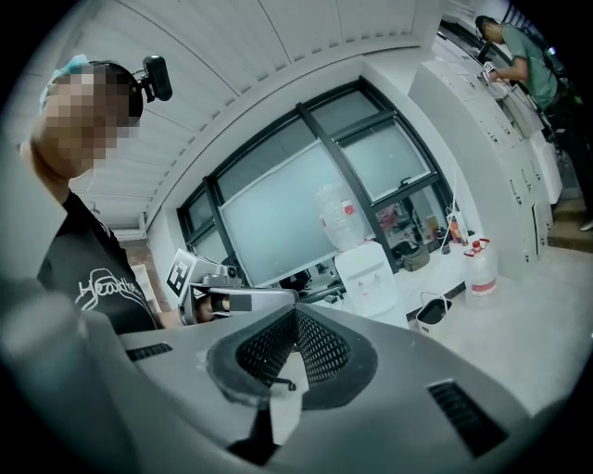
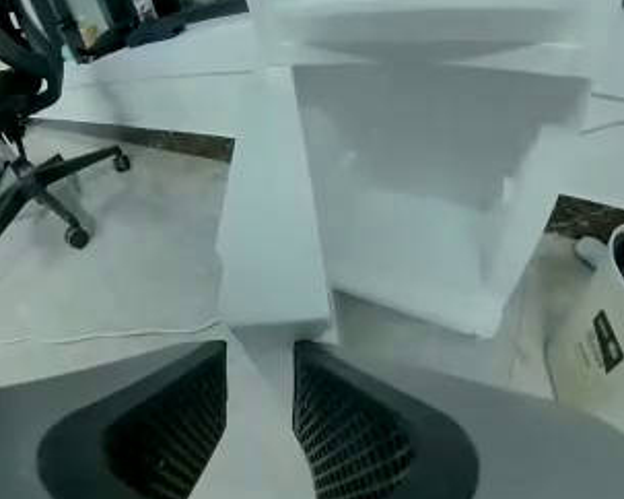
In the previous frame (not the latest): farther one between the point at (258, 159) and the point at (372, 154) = the point at (258, 159)
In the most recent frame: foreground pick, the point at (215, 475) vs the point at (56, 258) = the point at (215, 475)
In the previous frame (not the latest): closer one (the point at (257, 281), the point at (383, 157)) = the point at (383, 157)
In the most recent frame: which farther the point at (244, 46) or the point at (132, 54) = the point at (132, 54)
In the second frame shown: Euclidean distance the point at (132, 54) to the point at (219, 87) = 0.43 metres
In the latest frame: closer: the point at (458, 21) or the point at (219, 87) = the point at (458, 21)
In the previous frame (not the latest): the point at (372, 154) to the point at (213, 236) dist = 2.42 metres
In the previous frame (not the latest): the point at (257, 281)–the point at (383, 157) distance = 2.15 metres
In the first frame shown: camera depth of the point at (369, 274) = 0.79 metres
